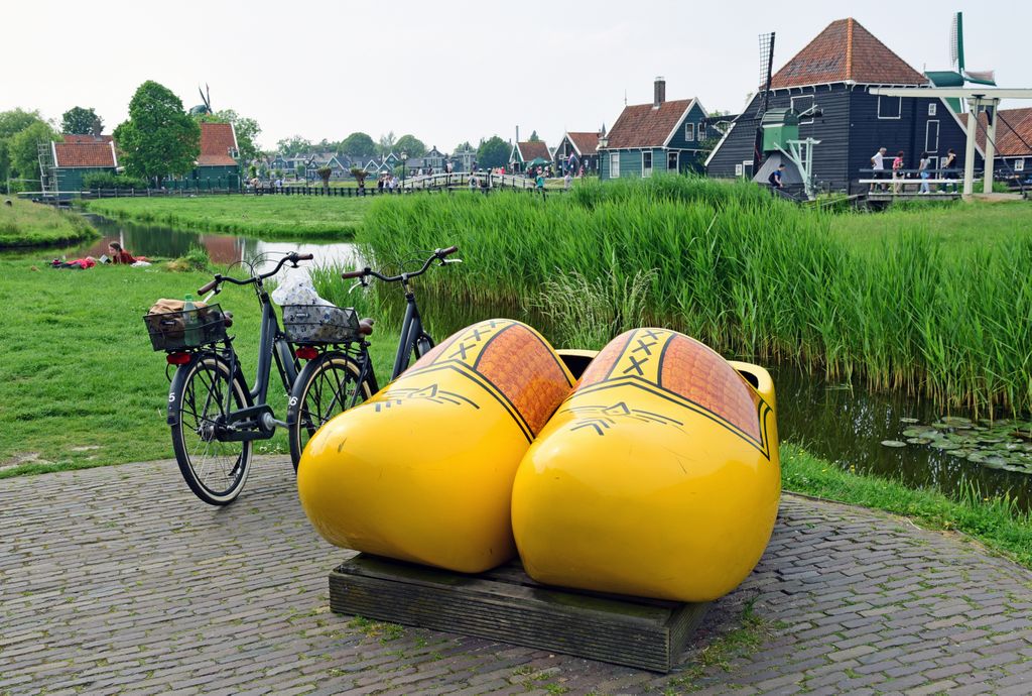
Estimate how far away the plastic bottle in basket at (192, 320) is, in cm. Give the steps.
Endpoints: (191, 294), (187, 345)
Real size ~ 24.3 cm
Size in pixels = sqrt((191 - 187)**2 + (345 - 294)**2) = 51 px
Focal length ~ 940 px
Distance = focal length * real size / size in pixels = 940 * 24.3 / 51 = 447.9 cm
